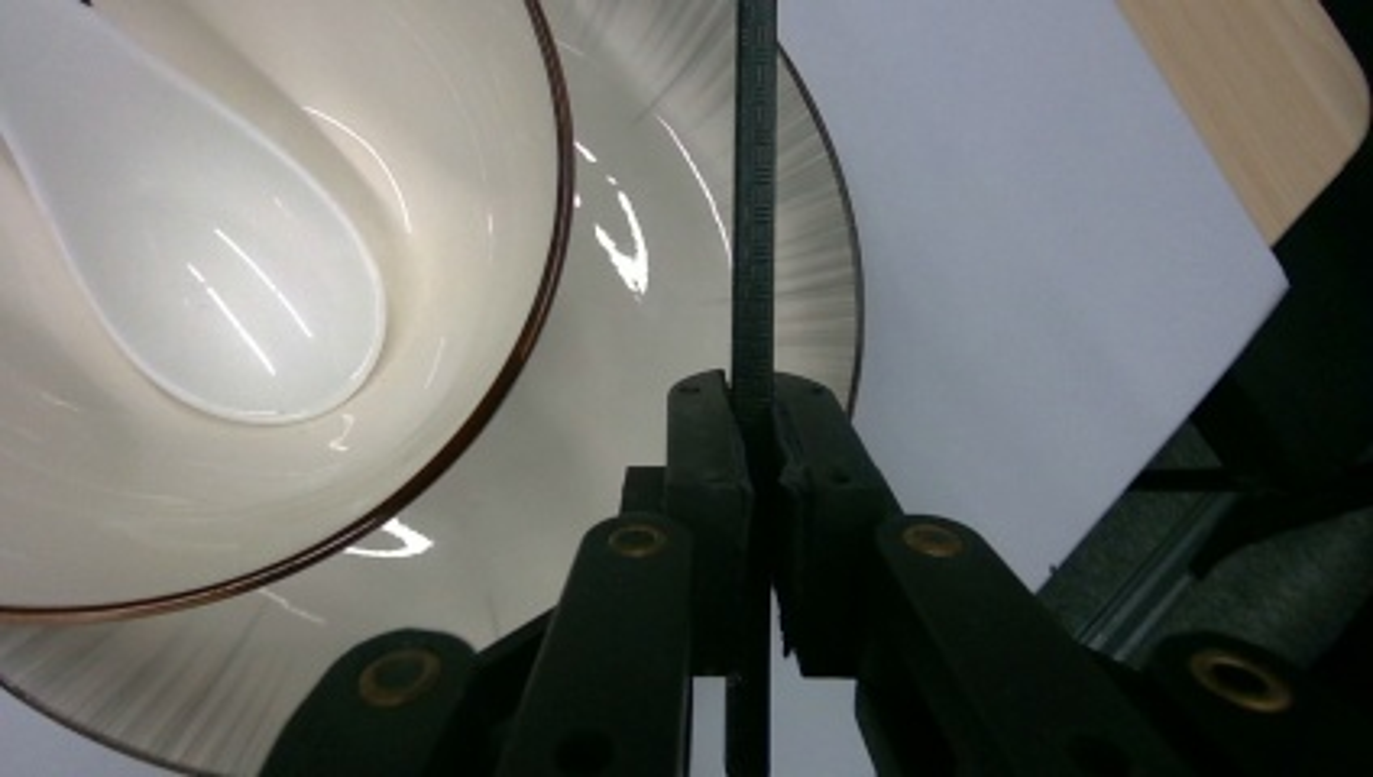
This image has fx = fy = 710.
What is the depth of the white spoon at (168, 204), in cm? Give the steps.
Physical size ≈ 3.8 cm
Edges: (87, 286), (249, 124)
Apparent size = √((249 - 87)² + (286 - 124)²) = 229 px
Depth = focal length × physical size / apparent size = 710 × 3.8 / 229 = 11.8 cm
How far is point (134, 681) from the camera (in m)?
0.125
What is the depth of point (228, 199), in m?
0.120
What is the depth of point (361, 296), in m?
0.132
